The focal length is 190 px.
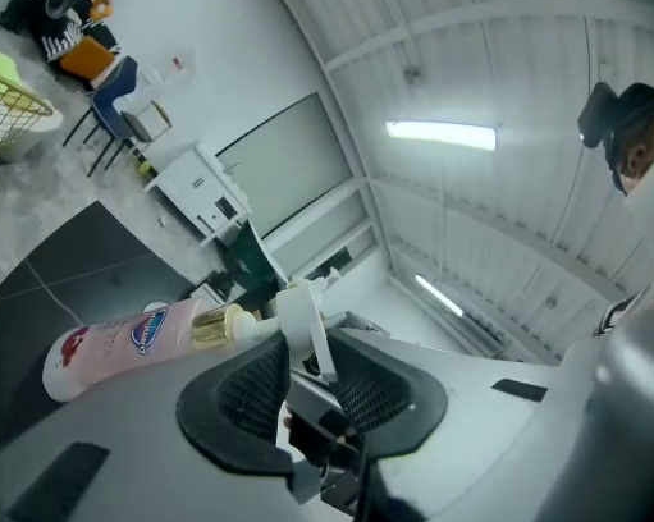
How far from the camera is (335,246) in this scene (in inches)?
159.24

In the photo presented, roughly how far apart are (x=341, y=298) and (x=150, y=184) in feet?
14.843

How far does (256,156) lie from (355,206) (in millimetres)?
2170

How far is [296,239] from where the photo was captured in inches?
140.36

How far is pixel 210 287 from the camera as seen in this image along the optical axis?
373 millimetres

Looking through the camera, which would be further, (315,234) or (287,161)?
(315,234)

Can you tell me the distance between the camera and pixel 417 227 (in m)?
3.443

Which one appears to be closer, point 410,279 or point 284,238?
point 284,238

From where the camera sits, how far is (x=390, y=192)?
3.388 metres

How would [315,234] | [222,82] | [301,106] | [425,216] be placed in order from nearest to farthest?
[222,82]
[301,106]
[425,216]
[315,234]

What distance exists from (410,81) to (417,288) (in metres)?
4.590

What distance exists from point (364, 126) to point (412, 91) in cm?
115.9

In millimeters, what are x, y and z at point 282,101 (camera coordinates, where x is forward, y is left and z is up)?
(2104, 581, 2206)

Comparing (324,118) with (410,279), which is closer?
(324,118)

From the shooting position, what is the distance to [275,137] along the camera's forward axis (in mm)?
2391

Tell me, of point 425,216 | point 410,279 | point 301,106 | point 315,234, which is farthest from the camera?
point 410,279

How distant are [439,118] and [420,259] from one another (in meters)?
2.816

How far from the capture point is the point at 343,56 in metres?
1.555

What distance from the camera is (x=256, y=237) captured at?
2.470 meters

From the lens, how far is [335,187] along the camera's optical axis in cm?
342.8

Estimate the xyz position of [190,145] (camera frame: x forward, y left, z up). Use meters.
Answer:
(1.815, 1.717, 1.438)

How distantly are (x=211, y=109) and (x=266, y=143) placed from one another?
0.898 m

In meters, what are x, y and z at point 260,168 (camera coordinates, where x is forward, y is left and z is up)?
(2.548, 0.975, 1.372)
